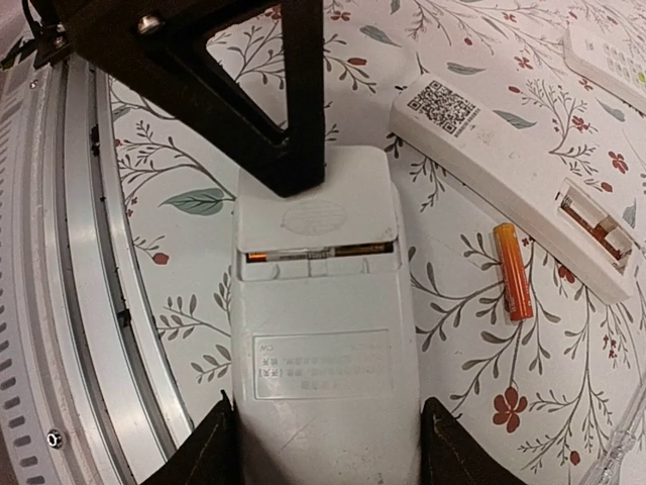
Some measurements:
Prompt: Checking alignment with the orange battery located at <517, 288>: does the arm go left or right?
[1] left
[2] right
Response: 2

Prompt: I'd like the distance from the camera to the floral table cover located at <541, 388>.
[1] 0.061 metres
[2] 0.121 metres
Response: 2

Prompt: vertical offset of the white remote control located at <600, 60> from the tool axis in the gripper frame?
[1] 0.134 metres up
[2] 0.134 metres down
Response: 1

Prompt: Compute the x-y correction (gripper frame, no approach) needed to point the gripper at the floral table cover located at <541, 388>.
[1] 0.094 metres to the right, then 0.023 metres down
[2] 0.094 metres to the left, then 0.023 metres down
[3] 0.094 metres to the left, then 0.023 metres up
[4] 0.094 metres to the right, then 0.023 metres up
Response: 1

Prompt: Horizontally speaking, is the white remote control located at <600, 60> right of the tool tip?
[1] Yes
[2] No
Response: 1

